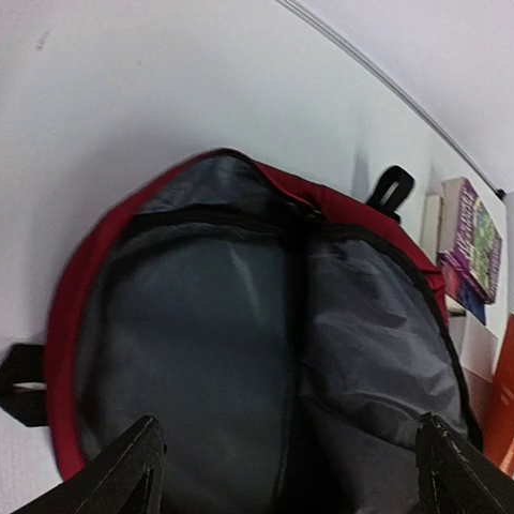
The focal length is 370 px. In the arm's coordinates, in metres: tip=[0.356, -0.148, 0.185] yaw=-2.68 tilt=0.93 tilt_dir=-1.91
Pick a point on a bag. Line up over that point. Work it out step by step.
Bag: at (257, 310)
Going straight down, the gripper lands at: (124, 359)
Gap right in the picture ≈ 0.108 m
Gap up in the picture ≈ 0.035 m
Picture right, in the arm's axes = (cos(yaw), sin(yaw)) = (cos(-2.68), sin(-2.68)) = (-0.895, -0.445)
Picture up, in the arm's axes = (-sin(yaw), cos(yaw)) = (0.445, -0.895)
Move = gap right × picture right + gap up × picture up = 0.108 × (-0.895, -0.445) + 0.035 × (0.445, -0.895) = (-0.081, -0.079) m
New position = tip + move = (0.356, -0.148) + (-0.081, -0.079) = (0.275, -0.227) m
Distance to move = √((-0.081)² + (-0.079)²) = 0.113 m
Lined up to begin with (within 0.02 m)? 0.113 ≥ 0.02, so no
